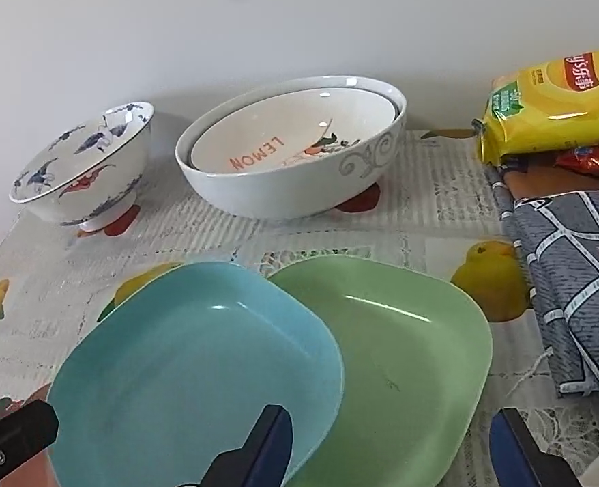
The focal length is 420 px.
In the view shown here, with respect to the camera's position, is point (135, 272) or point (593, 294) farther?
point (135, 272)

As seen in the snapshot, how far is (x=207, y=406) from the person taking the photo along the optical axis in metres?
0.189

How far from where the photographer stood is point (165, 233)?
376 millimetres

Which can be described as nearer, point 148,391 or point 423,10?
point 148,391

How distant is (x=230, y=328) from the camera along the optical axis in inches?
8.45

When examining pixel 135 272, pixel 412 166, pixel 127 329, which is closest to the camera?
pixel 127 329

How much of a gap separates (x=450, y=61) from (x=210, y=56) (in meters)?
0.260

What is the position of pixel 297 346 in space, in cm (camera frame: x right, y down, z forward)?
(-0.1, 4.7, 18.9)

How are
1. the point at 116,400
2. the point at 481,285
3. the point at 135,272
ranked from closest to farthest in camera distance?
1. the point at 116,400
2. the point at 481,285
3. the point at 135,272

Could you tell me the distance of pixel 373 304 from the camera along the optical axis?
25.0 cm

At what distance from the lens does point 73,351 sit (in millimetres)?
202

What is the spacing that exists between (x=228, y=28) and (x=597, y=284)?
1.384 ft

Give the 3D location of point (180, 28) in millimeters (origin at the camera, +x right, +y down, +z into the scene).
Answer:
(-144, -243, 420)

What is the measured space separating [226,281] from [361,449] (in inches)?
4.38

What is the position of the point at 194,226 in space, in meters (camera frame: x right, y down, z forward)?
(-0.095, -0.017, 0.371)

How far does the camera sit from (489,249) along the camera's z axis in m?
0.260

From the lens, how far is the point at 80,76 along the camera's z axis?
0.464 m

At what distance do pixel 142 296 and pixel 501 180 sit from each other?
288 mm

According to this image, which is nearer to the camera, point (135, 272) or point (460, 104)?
point (135, 272)

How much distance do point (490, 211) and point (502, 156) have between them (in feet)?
0.192

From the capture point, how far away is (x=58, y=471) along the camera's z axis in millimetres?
150

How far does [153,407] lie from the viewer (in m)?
0.195

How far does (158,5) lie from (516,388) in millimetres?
495
